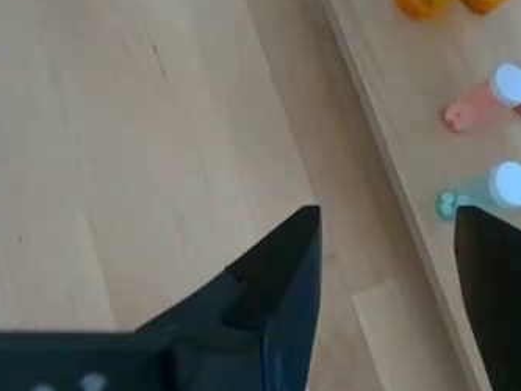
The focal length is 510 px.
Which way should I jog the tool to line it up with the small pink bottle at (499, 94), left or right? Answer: To center on the small pink bottle at (499, 94), the arm must translate right.
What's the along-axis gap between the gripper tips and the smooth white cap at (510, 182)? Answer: Along the tool axis, the smooth white cap at (510, 182) sits beyond the tool tip by 166 mm.
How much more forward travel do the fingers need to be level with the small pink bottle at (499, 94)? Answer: Depth-wise, along the approach, the small pink bottle at (499, 94) lies in front of the fingers by 205 mm.
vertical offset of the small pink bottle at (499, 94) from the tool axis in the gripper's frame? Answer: In the gripper frame, the vertical correction needed to align with the small pink bottle at (499, 94) is 20 mm down.
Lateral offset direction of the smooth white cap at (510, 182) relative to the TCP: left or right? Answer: Horizontally, the smooth white cap at (510, 182) is offset from the gripper to the right.
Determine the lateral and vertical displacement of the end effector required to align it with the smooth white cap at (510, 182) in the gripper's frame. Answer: To center the smooth white cap at (510, 182) on the tool axis, the gripper moves 89 mm right and 61 mm down.
